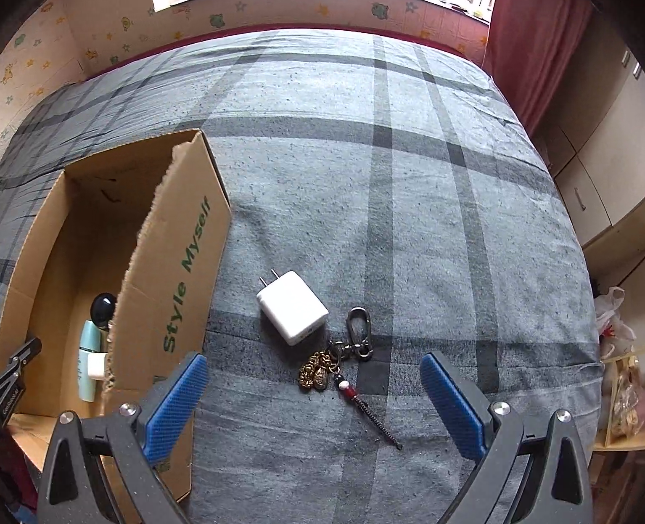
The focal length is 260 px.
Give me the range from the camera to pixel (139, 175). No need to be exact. 21 cm
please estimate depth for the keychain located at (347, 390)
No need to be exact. 19 cm
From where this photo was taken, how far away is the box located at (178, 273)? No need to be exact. 16 cm
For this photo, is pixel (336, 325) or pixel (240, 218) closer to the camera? Pixel (336, 325)
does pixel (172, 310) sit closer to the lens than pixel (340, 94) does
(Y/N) Y
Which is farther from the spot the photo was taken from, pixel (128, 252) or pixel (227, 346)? Pixel (128, 252)
